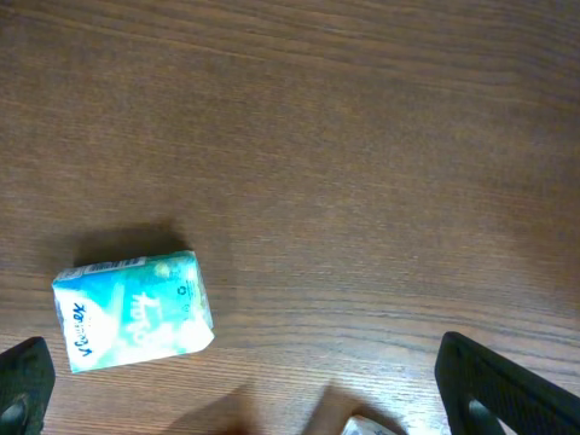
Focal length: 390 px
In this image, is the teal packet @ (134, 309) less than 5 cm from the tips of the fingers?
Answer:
no
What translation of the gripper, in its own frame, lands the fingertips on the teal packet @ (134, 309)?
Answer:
left by 5.7 cm / down by 5.8 cm / forward by 8.8 cm
